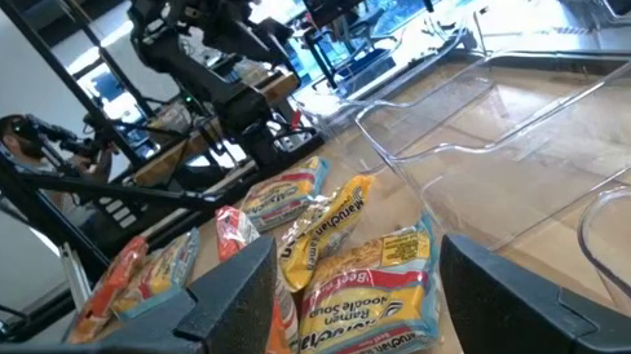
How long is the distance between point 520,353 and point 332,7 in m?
3.493

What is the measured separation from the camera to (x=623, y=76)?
306 mm

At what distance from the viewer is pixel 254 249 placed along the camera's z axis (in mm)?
95

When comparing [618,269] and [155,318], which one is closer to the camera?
[155,318]

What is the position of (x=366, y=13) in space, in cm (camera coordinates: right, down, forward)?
(40.6, -129.3, 334.3)

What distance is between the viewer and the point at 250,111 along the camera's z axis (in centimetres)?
69.7

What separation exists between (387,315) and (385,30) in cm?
342.7

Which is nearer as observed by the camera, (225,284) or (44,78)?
(225,284)

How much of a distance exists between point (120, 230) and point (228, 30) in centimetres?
47.7

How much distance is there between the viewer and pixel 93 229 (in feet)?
2.459

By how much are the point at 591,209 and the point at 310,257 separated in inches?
8.39

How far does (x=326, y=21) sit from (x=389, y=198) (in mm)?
3138

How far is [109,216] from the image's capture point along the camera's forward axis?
811mm

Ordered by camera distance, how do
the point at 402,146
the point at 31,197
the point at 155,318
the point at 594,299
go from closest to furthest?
the point at 155,318 < the point at 594,299 < the point at 402,146 < the point at 31,197

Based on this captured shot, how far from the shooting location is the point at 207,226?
62.8cm

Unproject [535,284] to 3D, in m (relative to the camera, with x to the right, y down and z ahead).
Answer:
(0.041, 0.020, 0.076)

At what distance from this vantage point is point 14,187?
2.098 feet

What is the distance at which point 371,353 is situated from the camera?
27.3cm

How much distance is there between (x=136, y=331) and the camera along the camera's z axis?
6.1 cm

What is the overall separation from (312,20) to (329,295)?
10.650 ft

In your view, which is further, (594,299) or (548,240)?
(548,240)

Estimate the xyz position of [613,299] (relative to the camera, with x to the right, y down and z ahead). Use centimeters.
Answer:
(16.5, 6.7, 22.3)

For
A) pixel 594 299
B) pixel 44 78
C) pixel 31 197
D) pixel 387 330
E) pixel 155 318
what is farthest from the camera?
pixel 44 78
